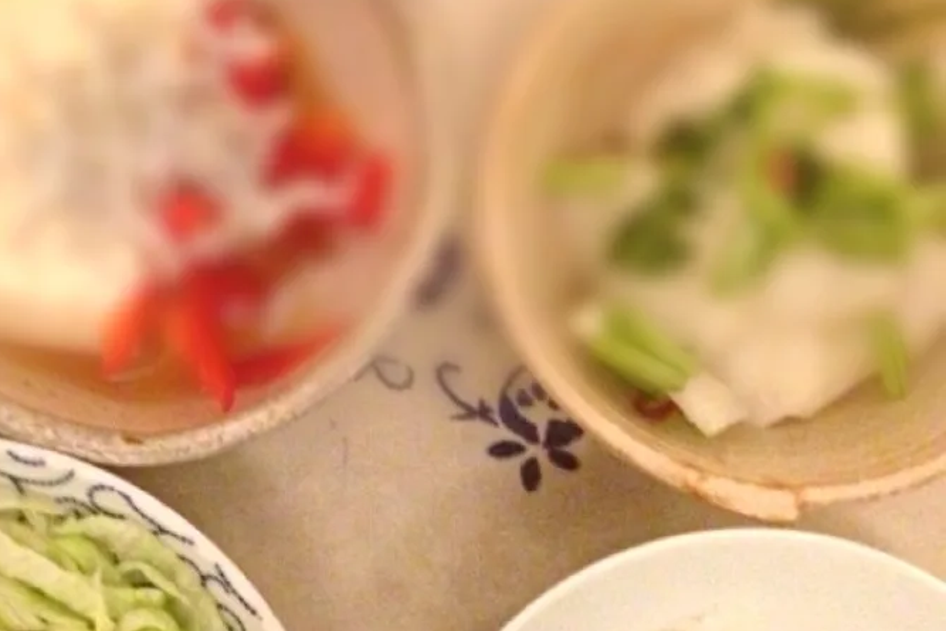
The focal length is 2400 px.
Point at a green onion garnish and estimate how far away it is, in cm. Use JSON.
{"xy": [641, 352], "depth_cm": 49.9}
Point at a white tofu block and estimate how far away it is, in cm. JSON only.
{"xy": [10, 105], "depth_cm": 44.2}
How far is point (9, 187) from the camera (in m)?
0.444
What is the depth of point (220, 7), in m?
0.451
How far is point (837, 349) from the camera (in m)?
0.498
